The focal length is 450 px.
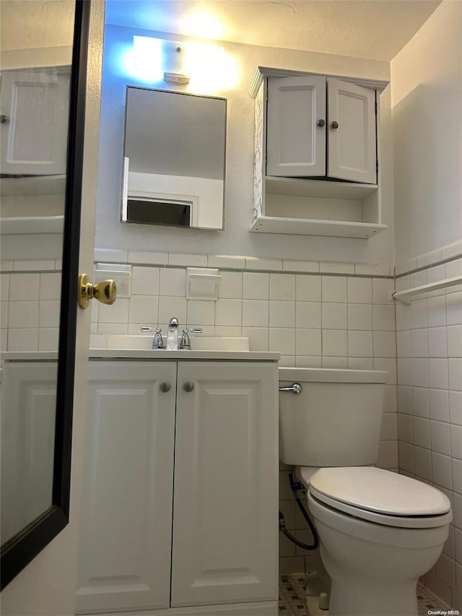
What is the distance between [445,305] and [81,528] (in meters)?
1.45

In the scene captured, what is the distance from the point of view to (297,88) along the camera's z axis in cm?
188

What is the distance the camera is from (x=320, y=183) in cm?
190

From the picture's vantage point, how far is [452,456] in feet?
5.30

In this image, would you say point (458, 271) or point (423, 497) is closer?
point (423, 497)

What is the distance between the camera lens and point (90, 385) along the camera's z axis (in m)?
1.35

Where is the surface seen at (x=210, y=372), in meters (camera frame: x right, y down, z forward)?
(-0.07, 0.20, 1.42)

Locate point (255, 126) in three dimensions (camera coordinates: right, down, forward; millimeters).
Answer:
(111, -809, 1993)

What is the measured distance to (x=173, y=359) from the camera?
1398 millimetres

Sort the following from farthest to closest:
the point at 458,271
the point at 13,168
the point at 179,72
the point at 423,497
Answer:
the point at 179,72 → the point at 458,271 → the point at 423,497 → the point at 13,168

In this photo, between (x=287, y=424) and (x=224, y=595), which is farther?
(x=287, y=424)

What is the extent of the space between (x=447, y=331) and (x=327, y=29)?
1376mm

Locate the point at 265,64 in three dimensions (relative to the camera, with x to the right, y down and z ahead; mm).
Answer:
(158, -1122, 2066)

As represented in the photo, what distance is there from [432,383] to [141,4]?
192 centimetres

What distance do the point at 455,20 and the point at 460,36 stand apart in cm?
8

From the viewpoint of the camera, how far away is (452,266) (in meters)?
1.67

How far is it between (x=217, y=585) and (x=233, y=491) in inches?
10.7

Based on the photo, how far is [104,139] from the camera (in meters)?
1.91

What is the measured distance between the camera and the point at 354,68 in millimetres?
2139

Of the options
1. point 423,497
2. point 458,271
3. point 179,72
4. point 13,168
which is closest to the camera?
point 13,168

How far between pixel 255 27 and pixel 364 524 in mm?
1945

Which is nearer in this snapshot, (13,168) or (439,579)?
(13,168)

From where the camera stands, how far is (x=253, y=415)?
1428 mm
